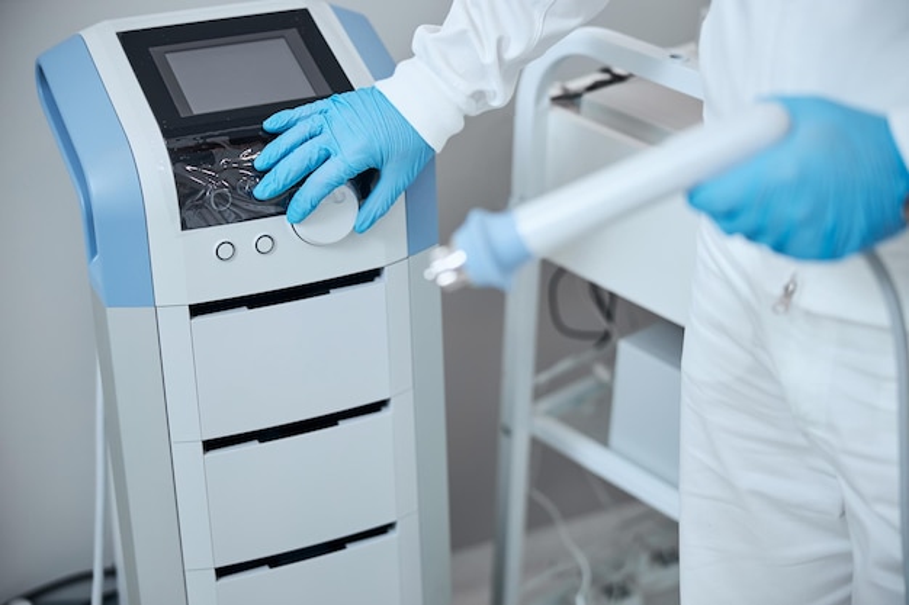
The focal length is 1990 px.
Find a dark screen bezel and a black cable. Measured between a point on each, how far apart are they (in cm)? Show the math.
Dark screen bezel: at (224, 29), depth ≈ 169.9 cm
Black cable: at (598, 303), depth ≈ 225.2 cm
Gap across the image ≈ 42.9 cm
Depth gap = 225.2 − 169.9 = 55.3 cm
Distance = √(gap across the image² + depth gap²) = √(42.9² + 55.3²) = 70.0 cm
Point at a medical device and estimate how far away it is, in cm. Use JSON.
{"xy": [597, 200], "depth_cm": 125.0}
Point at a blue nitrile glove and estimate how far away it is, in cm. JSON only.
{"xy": [341, 153], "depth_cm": 160.9}
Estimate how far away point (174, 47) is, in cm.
167.8
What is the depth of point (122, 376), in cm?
160.5
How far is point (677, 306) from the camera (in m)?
1.808
